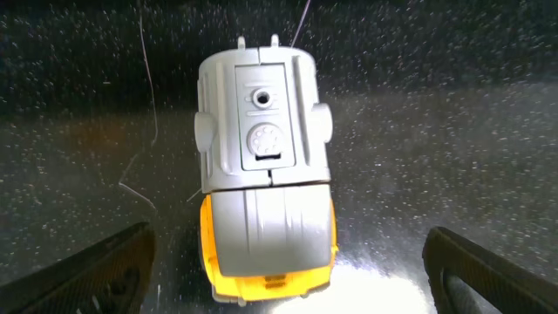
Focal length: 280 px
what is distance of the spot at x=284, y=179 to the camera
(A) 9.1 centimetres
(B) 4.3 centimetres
(A) 9.1 centimetres
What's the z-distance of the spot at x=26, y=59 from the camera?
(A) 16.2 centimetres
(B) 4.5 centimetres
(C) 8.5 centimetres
(A) 16.2 centimetres
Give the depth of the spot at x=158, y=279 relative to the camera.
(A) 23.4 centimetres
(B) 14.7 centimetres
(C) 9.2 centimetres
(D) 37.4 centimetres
(B) 14.7 centimetres
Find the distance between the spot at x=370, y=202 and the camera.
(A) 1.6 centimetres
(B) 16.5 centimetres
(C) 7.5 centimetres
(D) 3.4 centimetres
(B) 16.5 centimetres
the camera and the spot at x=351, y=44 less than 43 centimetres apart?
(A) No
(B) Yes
(B) Yes
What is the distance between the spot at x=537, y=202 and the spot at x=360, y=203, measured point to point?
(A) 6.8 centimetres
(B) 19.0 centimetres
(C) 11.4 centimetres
(C) 11.4 centimetres
